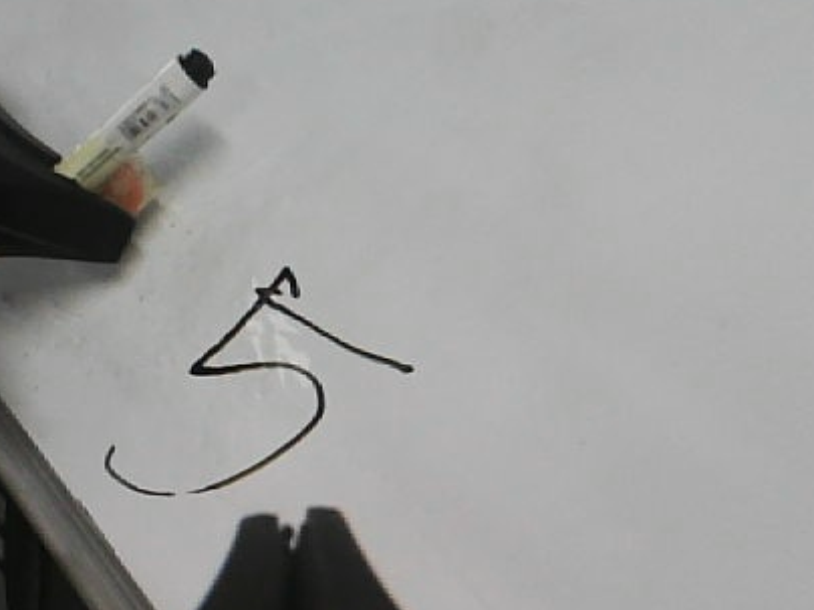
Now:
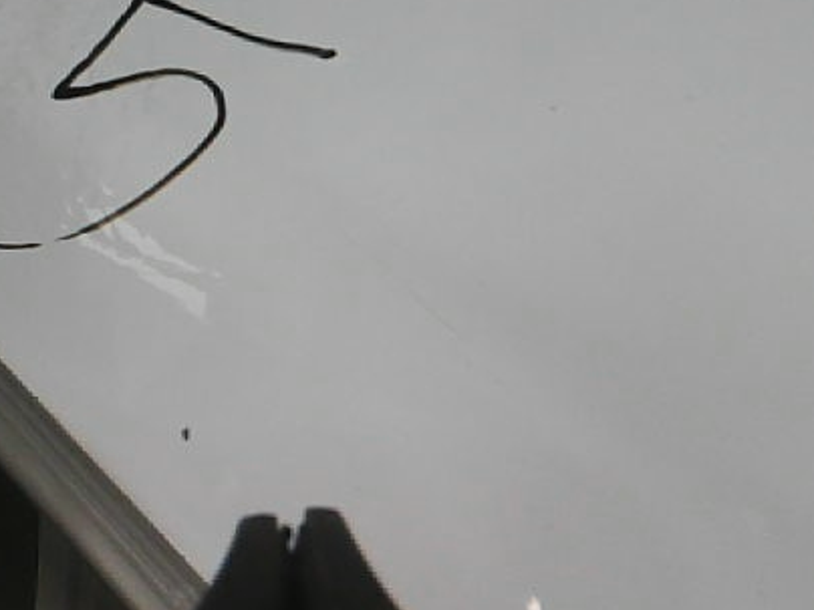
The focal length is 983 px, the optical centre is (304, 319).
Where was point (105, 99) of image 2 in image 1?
[231, 380]
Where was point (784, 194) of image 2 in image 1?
[761, 543]
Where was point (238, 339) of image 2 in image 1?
hidden
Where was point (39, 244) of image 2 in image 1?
[173, 494]
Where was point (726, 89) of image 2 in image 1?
[719, 448]
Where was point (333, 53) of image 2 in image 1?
[411, 368]
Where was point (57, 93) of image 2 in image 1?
[193, 370]
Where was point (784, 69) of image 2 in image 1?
[765, 439]
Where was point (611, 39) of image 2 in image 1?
[630, 391]
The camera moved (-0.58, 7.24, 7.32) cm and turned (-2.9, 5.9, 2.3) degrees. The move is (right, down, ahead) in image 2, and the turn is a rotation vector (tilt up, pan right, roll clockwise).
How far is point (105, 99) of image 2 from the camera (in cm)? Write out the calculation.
Match in image 1: (231, 380)
Lens distortion: small
Corrected for the turn = (231, 380) rotated by (2.9, -5.9, -2.3) degrees = (130, 336)
Disparity in y = 336 − 99 = 237 px
Pixels from centre = 336 − 319 = 17 px
Depth = (focal length × move down − pixels from centre × move ahead) / disparity = (983 × 7.24 − 17 × 7.32) / 237 = (7116.92 − 124.44) / 237 = 6992.48 / 237 = 29.5 cm
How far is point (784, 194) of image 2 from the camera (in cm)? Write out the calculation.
Match in image 1: (761, 543)
Lens distortion: small
Corrected for the turn = (761, 543) rotated by (2.9, -5.9, -2.3) degrees = (647, 468)
Disparity in y = 468 − 194 = 274 px
Pixels from centre = 468 − 319 = 149 px
Depth = (focal length × move down − pixels from centre × move ahead) / disparity = (983 × 7.24 − 149 × 7.32) / 274 = (7116.92 − 1090.68) / 274 = 6026.24 / 274 = 22.0 cm
